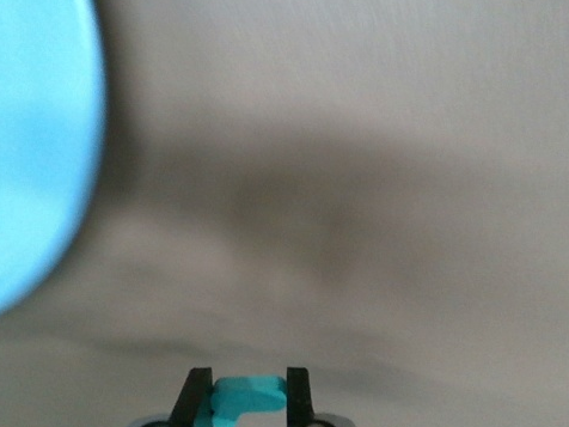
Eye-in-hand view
- closer: the spot at pixel 549,2 or the spot at pixel 10,213: spot at pixel 549,2
- the spot at pixel 329,333 camera distance (meters): 0.18
- viewer distance to the spot at pixel 464,229 (meters): 0.16
- the spot at pixel 495,205 depth (from camera) (meters): 0.16
